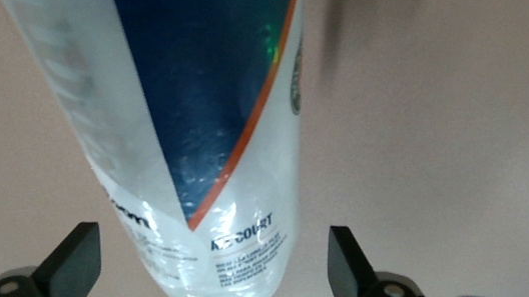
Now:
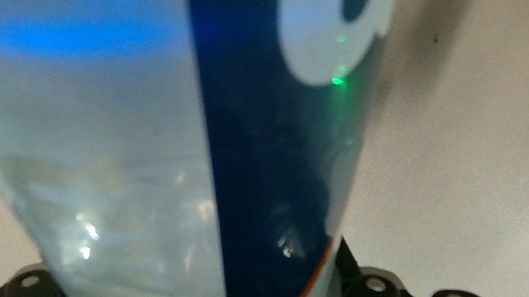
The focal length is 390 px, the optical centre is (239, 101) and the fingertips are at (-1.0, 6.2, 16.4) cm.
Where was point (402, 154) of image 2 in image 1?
[390, 78]
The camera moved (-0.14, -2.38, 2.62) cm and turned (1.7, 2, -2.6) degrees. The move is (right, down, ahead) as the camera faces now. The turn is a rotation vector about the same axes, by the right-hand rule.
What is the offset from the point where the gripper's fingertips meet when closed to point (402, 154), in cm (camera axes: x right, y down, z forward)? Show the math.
In image 1: (390, 78)
Lens distortion: small
Corrected for the turn = (390, 78) rotated by (-1.7, -2, 2.6) degrees = (375, 96)
Parallax in y = 96 - 154 = -58 px
Pixels from centre = 96 - 101 = -5 px
Depth = (focal length × move down - pixels from centre × move ahead) / parallax = (390 × (-2.38) - (-5) × 2.62) / (-58) = (-928.2 - (-13.1)) / (-58) = -915.1 / (-58) = 15.8 cm
Right of the camera = (x - centre x) × depth / focal length = (402 - 239) × 15.8 / 390 = 6.6 cm
Down from the camera = (y - centre y) × depth / focal length = (154 - 101) × 15.8 / 390 = 2.1 cm
From the fingertips = (right, down, depth) - fingertips = (6.6, 2.1, 15.8) - (-1.0, 6.2, 16.4) = (7.6, -4.1, -0.6) cm
Between the fingers? no
